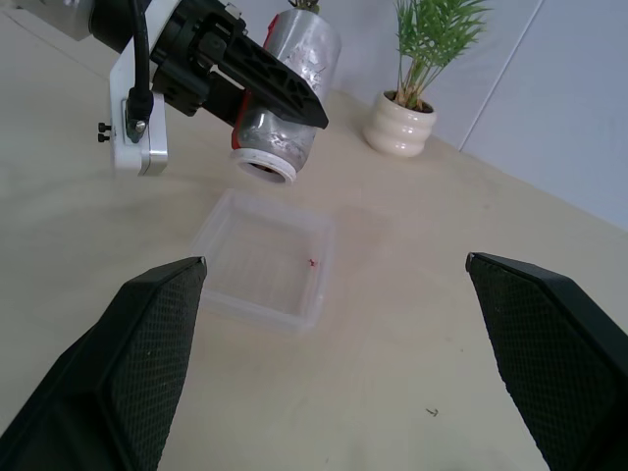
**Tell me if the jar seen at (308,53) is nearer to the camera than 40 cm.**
Yes.

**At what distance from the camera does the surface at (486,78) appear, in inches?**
25.4

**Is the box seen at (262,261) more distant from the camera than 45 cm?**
No.

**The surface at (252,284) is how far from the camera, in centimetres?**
32.0

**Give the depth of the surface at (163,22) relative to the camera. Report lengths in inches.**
7.4

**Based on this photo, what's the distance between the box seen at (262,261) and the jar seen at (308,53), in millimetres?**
175

